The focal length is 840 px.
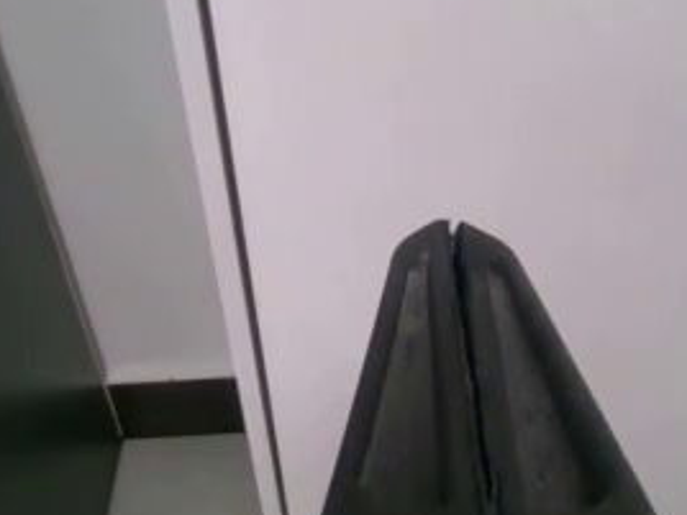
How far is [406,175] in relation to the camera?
28.7 cm

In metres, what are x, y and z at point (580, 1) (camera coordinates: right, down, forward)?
(0.071, -0.077, 0.249)

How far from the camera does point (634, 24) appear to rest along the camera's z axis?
0.254 meters

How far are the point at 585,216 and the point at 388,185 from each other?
74 mm

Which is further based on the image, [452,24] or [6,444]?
[6,444]

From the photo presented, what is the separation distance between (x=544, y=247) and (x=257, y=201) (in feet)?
0.350

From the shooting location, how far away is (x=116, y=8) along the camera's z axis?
20.63 inches

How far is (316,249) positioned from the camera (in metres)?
0.306

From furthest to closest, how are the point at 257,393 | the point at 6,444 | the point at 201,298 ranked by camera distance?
the point at 201,298
the point at 6,444
the point at 257,393

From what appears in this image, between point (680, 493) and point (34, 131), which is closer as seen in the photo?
point (680, 493)

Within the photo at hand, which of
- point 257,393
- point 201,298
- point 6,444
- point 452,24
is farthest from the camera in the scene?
point 201,298

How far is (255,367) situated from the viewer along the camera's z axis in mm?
342

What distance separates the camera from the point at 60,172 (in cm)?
59.4

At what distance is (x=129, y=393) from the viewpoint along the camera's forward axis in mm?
720

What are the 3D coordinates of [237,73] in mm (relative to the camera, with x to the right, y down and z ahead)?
(-32, -57, 262)

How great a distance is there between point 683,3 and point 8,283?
43.2cm

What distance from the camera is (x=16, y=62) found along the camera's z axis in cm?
54.5

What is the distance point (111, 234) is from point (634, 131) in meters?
0.441

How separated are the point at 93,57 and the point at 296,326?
29.7cm

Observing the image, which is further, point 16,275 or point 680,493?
point 16,275

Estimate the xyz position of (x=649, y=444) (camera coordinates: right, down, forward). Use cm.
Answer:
(14.4, 8.8, 38.1)

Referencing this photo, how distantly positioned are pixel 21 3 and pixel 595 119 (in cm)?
38.9

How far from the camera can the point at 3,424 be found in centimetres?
51.0
